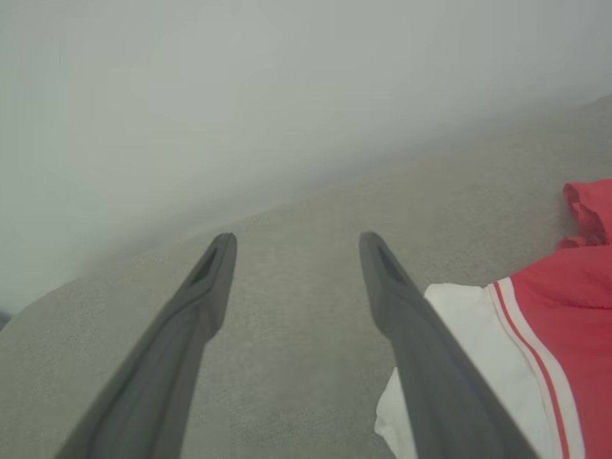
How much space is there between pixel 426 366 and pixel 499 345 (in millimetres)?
223

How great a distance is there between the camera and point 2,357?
0.343 meters

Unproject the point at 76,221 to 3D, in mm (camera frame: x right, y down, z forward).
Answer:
(-391, -14, 530)

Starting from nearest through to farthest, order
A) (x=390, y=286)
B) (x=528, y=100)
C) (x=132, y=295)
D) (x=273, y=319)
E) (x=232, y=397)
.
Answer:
1. (x=390, y=286)
2. (x=232, y=397)
3. (x=273, y=319)
4. (x=132, y=295)
5. (x=528, y=100)

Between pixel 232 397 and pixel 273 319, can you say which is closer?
pixel 232 397

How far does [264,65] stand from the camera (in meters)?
0.428

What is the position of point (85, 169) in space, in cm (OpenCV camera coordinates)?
(-33.3, -9.1, 46.9)

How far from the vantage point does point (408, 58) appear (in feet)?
1.555

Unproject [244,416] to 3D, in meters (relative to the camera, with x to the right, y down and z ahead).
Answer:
(-0.047, 0.145, 0.245)

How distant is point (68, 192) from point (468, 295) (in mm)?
572

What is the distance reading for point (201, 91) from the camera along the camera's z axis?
1.418 feet

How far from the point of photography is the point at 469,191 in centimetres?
35.3

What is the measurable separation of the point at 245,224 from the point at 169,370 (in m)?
0.344

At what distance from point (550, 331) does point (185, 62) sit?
48.2 centimetres

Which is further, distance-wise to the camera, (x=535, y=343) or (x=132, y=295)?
(x=132, y=295)

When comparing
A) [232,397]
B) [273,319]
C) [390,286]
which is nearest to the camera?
[390,286]

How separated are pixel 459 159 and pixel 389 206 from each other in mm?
125

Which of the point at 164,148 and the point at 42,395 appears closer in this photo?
the point at 42,395

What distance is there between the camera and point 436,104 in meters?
0.548

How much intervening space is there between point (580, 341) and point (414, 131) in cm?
45.2

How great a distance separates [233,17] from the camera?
1.242ft

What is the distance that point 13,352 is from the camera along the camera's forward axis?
0.342m

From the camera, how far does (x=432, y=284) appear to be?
0.282 metres
